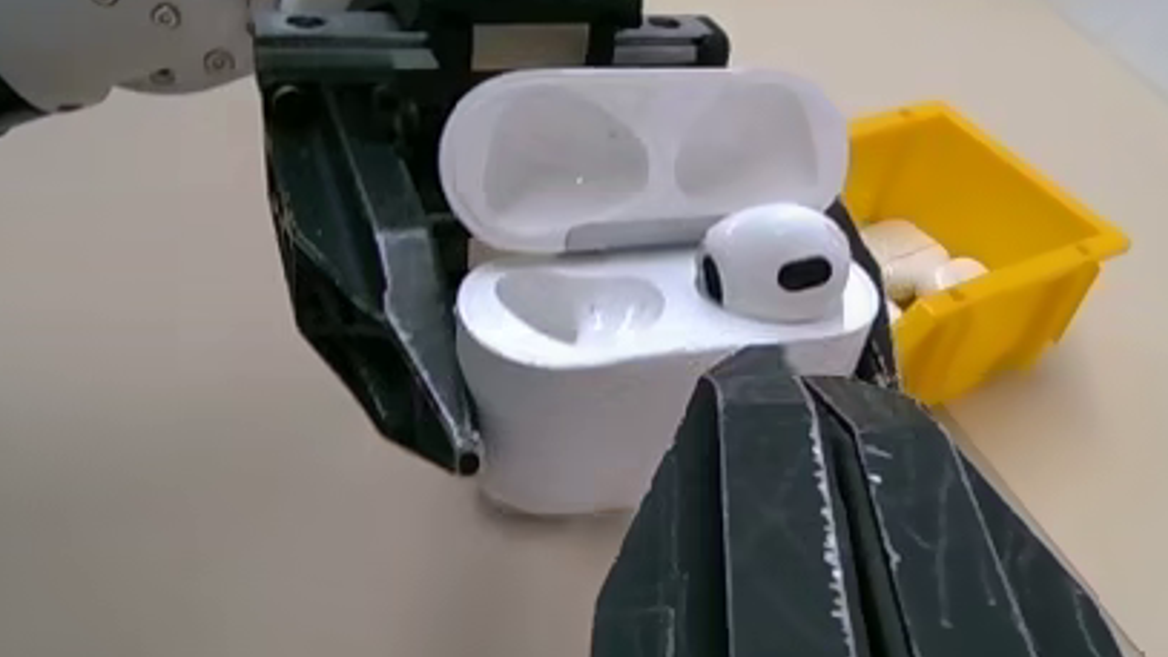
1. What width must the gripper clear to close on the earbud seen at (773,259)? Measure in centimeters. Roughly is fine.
2 cm
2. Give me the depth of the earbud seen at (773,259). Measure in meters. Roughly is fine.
0.14 m
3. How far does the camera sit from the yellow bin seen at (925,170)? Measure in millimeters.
552 mm
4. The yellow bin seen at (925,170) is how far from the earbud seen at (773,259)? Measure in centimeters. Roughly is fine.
43 cm
